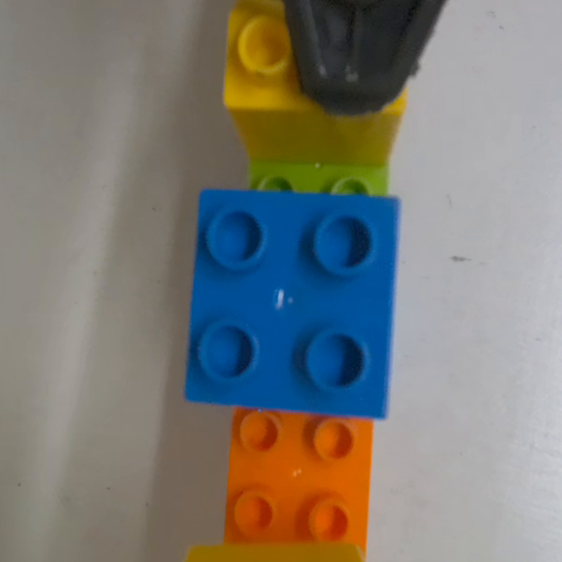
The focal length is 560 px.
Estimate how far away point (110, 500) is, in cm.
18.4
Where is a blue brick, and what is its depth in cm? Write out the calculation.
Location: (293, 290)
Endpoints: (192, 295), (393, 308)
Size in the image = sqrt((393 - 192)^2 + (308 - 295)^2) = 201 px
Physical size: about 3.7 cm
Distance = focal length * physical size / size in the image = 560 * 3.7 / 201 = 10.3 cm
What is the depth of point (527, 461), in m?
0.169
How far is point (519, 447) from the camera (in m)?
0.170
